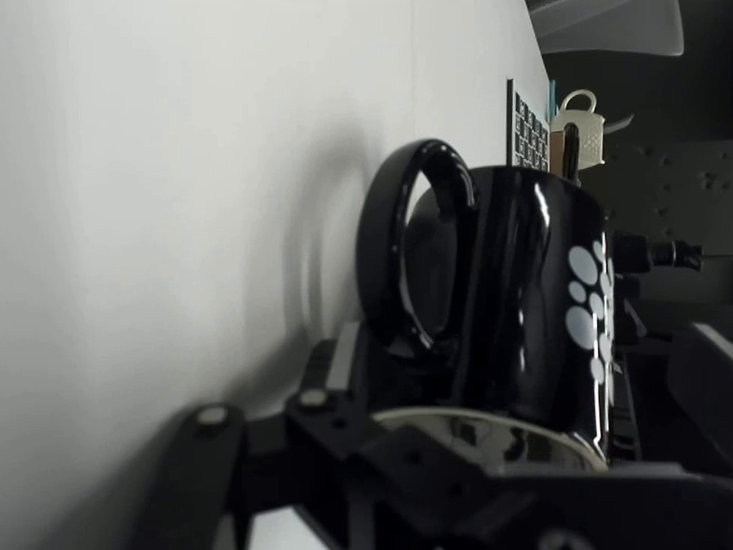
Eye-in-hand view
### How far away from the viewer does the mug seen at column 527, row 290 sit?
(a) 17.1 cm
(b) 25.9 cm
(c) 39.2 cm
a

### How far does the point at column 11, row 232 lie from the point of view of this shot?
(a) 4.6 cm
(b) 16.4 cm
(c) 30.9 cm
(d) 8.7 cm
d

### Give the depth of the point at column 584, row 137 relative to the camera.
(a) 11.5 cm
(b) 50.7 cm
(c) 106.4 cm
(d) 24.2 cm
c

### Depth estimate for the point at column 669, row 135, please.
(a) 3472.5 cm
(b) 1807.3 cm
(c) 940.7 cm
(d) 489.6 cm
d

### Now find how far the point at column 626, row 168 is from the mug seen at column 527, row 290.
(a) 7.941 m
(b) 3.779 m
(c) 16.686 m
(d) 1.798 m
b

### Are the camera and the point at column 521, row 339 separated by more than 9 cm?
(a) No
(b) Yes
b

